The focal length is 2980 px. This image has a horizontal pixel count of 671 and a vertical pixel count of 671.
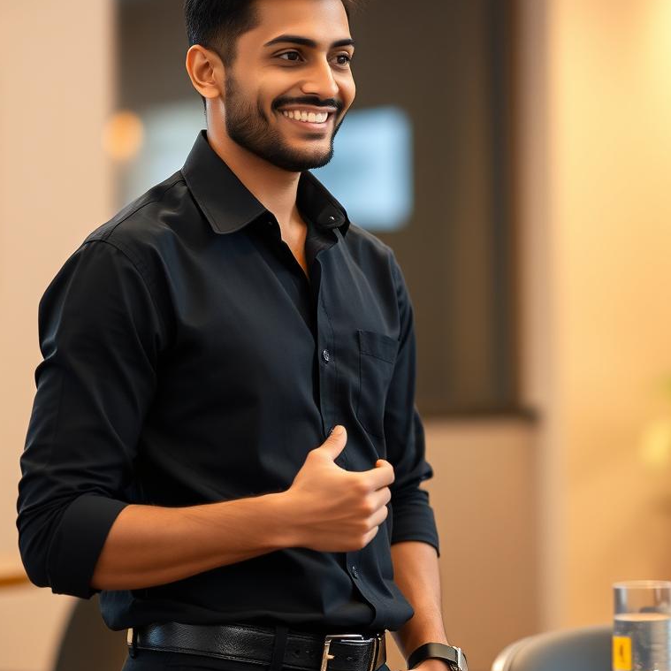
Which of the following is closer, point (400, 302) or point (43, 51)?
point (400, 302)

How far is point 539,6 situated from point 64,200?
210cm

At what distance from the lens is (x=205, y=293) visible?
3.64 meters

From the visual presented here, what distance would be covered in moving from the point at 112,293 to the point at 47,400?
15 cm

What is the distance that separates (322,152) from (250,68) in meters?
0.14

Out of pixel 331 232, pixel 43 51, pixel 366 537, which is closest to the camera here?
pixel 366 537

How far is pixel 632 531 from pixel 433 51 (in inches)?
77.1

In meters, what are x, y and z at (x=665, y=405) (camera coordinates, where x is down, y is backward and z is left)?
(0.26, -10.93, -1.21)

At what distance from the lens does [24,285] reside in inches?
388

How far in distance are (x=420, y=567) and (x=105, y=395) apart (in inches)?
37.1

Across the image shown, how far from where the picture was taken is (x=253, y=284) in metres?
3.75

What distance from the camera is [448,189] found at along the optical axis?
37.0 ft

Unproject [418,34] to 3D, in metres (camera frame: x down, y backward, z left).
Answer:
(-1.13, -11.20, -0.31)

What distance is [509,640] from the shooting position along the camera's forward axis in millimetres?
11105

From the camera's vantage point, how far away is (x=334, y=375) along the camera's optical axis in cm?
385

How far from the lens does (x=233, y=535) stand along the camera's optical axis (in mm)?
3377

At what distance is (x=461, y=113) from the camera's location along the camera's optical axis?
11.3 meters

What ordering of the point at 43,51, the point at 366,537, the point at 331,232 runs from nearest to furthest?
1. the point at 366,537
2. the point at 331,232
3. the point at 43,51

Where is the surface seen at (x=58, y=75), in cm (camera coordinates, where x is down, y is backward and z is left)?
(-86, -991, 92)

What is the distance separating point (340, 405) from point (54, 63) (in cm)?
620

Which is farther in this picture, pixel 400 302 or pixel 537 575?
pixel 537 575

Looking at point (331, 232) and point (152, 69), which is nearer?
point (331, 232)

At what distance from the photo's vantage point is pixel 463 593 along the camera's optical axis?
11.0 m
